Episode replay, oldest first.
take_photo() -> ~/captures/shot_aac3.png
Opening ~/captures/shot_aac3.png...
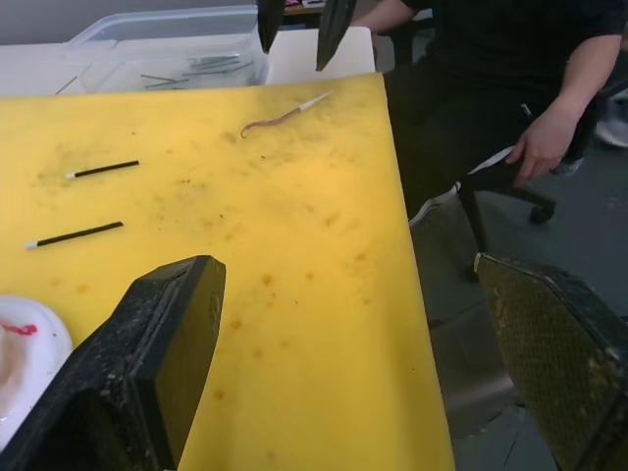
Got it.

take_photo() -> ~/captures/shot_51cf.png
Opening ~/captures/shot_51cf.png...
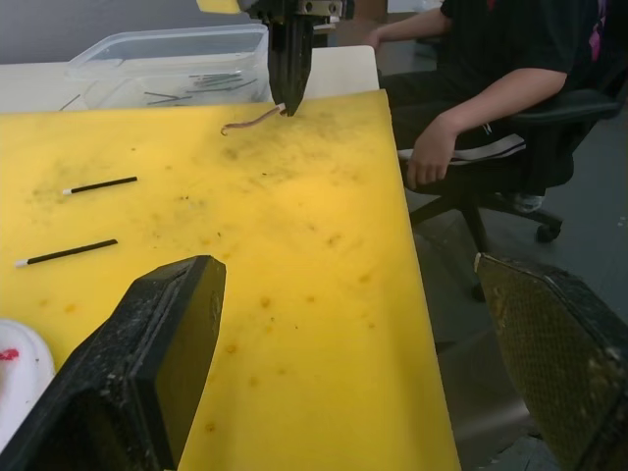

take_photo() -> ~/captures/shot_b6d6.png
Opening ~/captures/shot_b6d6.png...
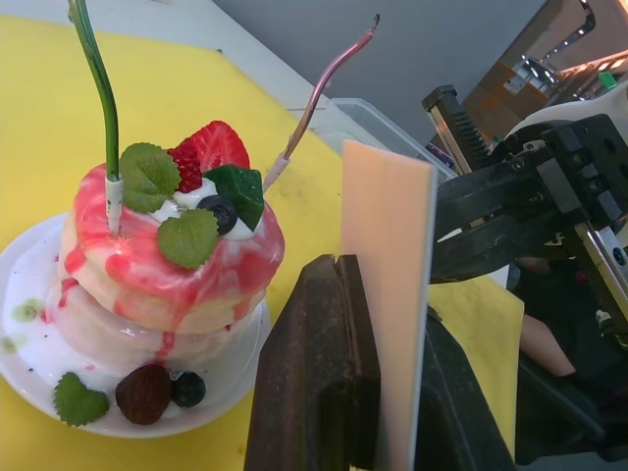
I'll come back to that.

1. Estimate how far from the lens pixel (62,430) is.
12.4 centimetres
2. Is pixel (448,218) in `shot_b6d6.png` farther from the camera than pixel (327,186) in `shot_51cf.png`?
no
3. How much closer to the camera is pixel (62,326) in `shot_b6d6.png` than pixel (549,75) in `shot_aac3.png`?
73.4 centimetres
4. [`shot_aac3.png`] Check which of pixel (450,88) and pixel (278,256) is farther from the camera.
pixel (450,88)
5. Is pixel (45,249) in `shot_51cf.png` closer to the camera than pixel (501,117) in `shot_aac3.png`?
yes
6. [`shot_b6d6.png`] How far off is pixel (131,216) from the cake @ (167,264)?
1.9 centimetres
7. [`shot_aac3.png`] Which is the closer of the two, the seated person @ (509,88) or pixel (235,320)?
pixel (235,320)
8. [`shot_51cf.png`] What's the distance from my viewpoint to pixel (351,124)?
33.7 centimetres
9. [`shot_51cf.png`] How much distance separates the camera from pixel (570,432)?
6.6 centimetres
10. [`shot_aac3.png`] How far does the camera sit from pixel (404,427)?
15.6 centimetres
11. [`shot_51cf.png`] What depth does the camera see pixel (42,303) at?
21.4 centimetres
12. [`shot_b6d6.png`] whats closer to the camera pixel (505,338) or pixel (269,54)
pixel (505,338)
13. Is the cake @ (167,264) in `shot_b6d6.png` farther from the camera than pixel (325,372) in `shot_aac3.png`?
no
